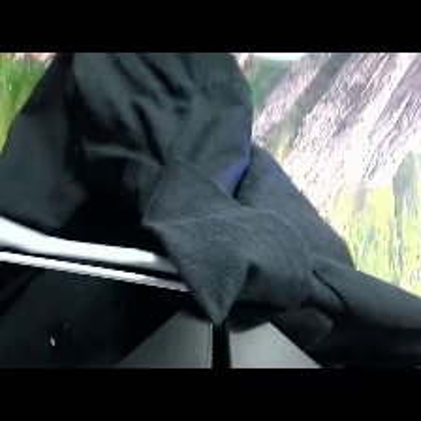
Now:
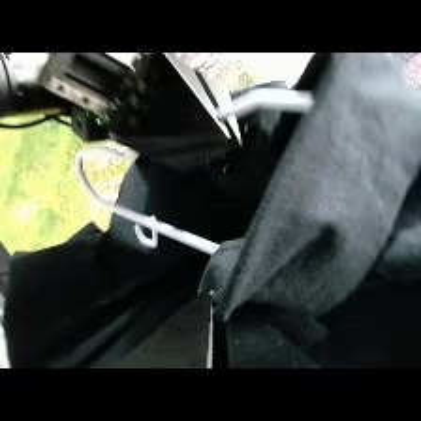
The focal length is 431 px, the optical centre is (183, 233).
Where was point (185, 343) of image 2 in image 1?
on the gripper
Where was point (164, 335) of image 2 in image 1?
on the gripper
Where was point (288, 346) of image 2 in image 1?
on the gripper
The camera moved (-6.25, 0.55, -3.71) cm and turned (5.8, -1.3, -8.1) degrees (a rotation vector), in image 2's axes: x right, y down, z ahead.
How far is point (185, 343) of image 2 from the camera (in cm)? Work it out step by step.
Same point in image 1: it moves with the camera, so can't triangulate
Estimated depth ≈ 11.6 cm
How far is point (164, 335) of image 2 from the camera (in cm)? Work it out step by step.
Same point in image 1: it moves with the camera, so can't triangulate
Estimated depth ≈ 12.1 cm
